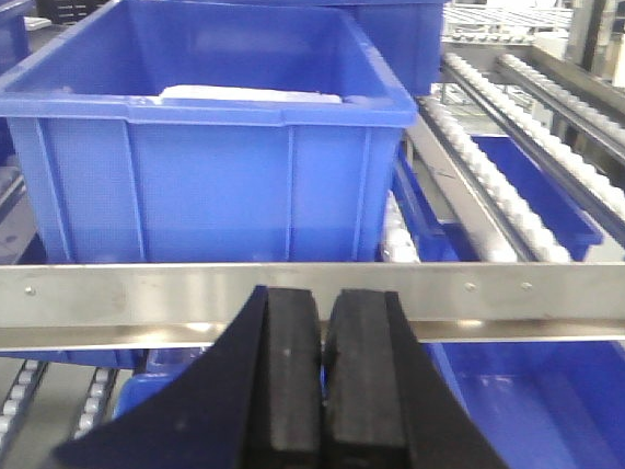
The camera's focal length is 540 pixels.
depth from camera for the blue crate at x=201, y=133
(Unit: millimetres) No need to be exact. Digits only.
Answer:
447
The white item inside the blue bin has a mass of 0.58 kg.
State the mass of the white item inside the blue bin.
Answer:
0.58 kg
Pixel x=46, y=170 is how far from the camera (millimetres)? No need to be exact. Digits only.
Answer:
449
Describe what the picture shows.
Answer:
A dark gripper points toward a metal-framed rack with rows of pale rollers, holding blue plastic bins, one of which has something white inside.
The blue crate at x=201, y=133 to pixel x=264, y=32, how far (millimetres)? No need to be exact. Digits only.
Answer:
453
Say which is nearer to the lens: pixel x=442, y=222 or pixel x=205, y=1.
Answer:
pixel x=442, y=222
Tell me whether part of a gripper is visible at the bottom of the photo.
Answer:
Yes, it is.
